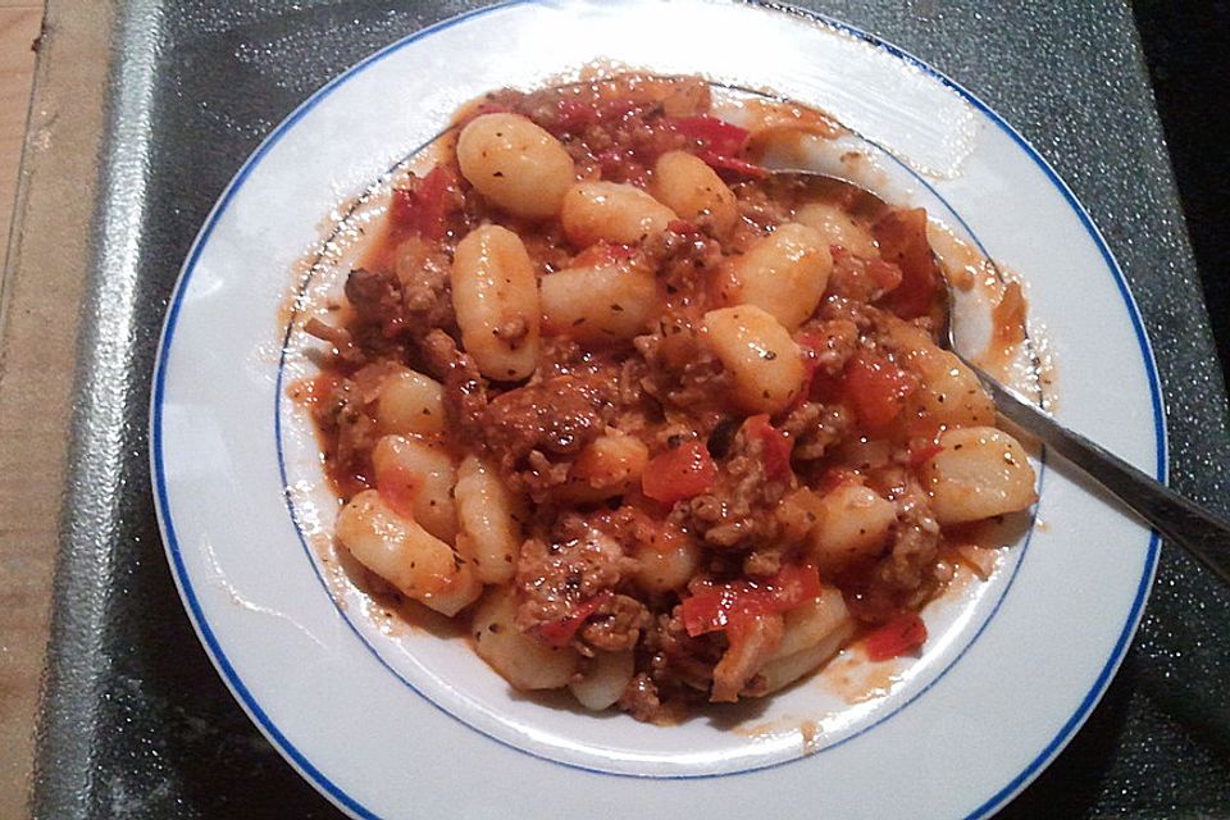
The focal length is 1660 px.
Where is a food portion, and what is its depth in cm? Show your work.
Position in the image: (650, 402)
Opposite edges: (358, 269), (967, 541)
Size in the image = sqrt((967 - 358)^2 + (541 - 269)^2) = 667 px
True size ≈ 15.1 cm
Depth = focal length * true size / size in the image = 1660 * 15.1 / 667 = 37.6 cm
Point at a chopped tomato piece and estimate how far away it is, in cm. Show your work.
Position in the image: (748, 598)
Opposite edges: (683, 619), (819, 578)
Size in the image = sqrt((819 - 683)^2 + (619 - 578)^2) = 142 px
True size ≈ 3.1 cm
Depth = focal length * true size / size in the image = 1660 * 3.1 / 142 = 36.2 cm
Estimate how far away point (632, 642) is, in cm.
35.7
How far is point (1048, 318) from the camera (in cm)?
39.8
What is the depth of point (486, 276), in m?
0.376
